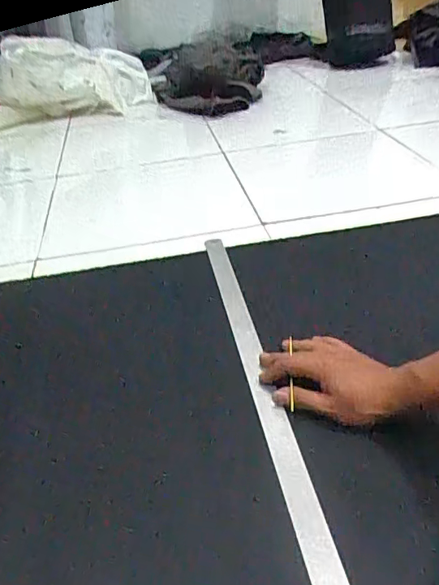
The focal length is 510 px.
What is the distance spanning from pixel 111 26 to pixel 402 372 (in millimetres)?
1564

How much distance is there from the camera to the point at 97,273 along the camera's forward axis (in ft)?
2.64

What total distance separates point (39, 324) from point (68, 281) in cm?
10.5

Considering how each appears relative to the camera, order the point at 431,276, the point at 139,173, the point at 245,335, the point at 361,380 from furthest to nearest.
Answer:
the point at 139,173, the point at 431,276, the point at 245,335, the point at 361,380

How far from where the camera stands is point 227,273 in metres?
0.78

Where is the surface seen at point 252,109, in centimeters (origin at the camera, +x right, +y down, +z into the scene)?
(10.0, -55.1, 152.7)

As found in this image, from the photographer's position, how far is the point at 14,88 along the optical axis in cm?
137.0

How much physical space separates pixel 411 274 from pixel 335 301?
0.14 meters

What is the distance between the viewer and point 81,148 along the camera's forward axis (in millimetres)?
1421

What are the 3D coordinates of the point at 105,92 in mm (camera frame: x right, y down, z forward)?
(-324, -571, 1447)

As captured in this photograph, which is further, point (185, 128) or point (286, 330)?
point (185, 128)

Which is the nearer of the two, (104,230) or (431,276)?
(431,276)

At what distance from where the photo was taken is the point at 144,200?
1422 millimetres

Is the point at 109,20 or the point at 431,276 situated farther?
the point at 109,20

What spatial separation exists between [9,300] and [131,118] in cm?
93.0

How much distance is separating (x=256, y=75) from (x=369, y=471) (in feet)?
4.44

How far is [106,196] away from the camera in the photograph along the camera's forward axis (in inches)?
56.52

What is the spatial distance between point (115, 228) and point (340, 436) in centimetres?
116.5

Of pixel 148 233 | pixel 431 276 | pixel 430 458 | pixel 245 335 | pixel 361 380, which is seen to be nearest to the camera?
pixel 430 458

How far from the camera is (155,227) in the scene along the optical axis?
1496mm

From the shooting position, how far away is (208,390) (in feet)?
2.18

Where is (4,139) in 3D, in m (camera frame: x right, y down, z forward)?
(-0.591, -0.419, 1.391)

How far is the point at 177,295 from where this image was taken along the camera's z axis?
768 millimetres
